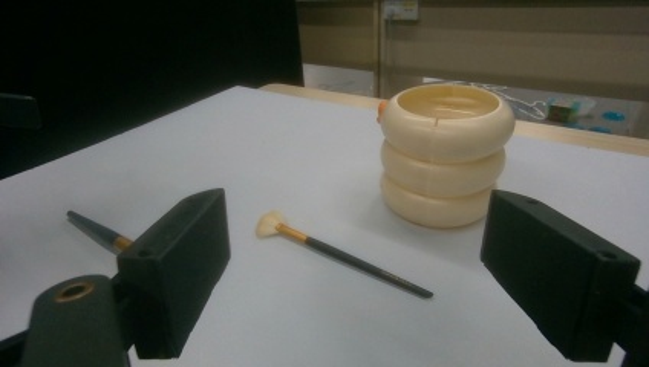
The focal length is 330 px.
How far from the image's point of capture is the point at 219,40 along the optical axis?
118.2 centimetres

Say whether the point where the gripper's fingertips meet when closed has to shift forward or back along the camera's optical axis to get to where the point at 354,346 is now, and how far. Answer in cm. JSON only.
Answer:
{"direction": "forward", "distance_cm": 9.7}

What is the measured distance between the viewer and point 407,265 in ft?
0.852

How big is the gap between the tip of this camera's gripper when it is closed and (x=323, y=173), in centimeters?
26.9

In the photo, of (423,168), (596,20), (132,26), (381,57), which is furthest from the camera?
(381,57)

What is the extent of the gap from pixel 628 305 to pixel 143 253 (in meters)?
0.094

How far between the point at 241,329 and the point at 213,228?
0.166 meters

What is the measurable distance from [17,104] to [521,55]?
168.3 centimetres

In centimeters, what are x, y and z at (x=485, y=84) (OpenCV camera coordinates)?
(76.8, -46.9, 157.3)

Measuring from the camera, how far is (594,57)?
131.0cm

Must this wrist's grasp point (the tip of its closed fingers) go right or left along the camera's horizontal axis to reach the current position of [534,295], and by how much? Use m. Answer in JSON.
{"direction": "right", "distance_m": 0.042}

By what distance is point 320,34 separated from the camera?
6.182 feet

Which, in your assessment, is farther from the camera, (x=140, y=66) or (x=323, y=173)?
(x=140, y=66)

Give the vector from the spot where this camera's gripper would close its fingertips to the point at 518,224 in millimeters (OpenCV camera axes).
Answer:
(40, 4, -29)

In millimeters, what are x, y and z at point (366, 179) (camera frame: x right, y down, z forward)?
(46, -4, 363)

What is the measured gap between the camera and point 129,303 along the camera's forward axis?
0.211ft

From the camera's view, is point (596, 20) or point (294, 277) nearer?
point (294, 277)

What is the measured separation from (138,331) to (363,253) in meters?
0.221

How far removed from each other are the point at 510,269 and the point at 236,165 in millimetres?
365

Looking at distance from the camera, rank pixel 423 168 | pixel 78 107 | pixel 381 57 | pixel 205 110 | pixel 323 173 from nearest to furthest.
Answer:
pixel 423 168
pixel 323 173
pixel 205 110
pixel 78 107
pixel 381 57

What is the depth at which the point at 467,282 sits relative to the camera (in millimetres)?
241

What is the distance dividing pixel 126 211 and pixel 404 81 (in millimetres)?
1721

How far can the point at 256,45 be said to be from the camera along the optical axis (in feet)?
4.357

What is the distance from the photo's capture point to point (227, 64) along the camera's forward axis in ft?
4.050

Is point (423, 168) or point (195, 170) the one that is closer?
point (423, 168)

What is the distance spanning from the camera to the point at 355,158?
40.2cm

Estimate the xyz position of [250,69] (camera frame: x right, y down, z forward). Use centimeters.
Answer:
(-29.6, -45.8, 133.3)
